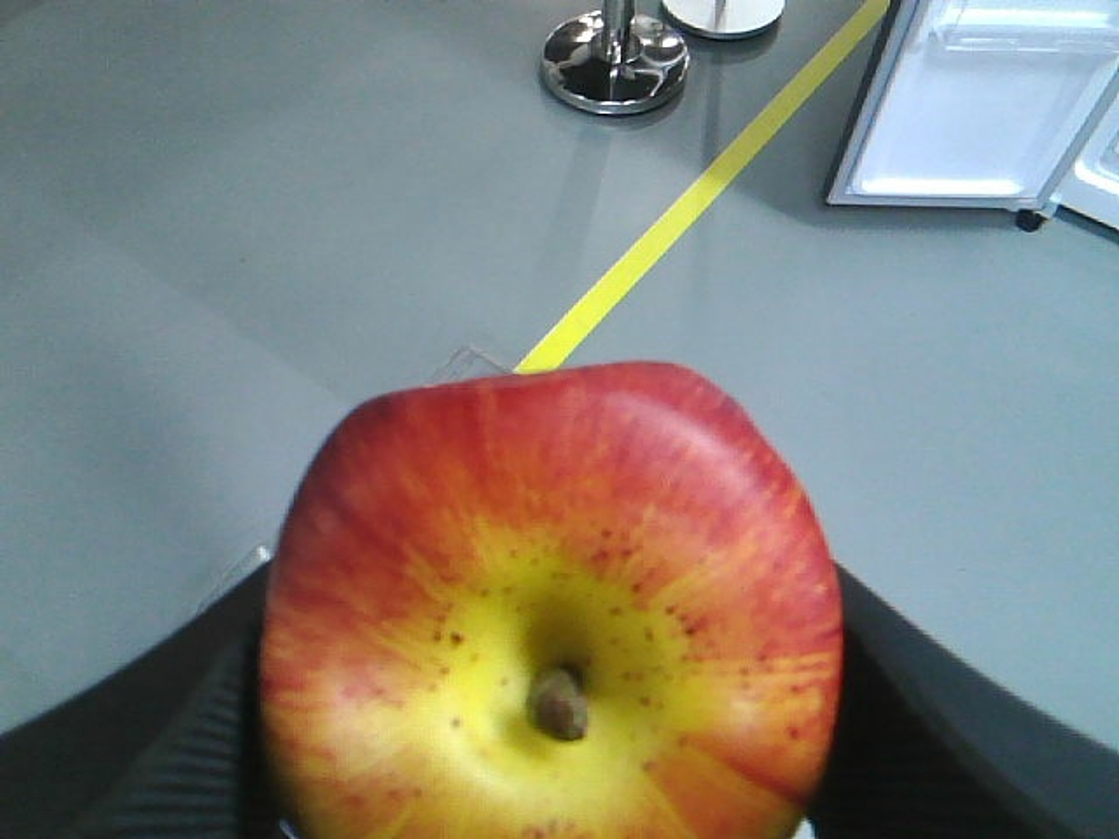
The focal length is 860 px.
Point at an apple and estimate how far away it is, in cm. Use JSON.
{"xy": [553, 619], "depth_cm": 9.5}
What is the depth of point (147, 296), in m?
1.49
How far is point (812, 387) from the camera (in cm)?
138.8
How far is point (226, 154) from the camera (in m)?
1.70
